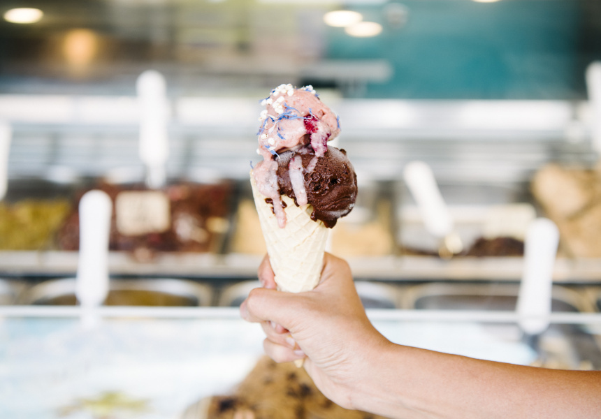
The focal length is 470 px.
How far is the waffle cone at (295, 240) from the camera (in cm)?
119.0
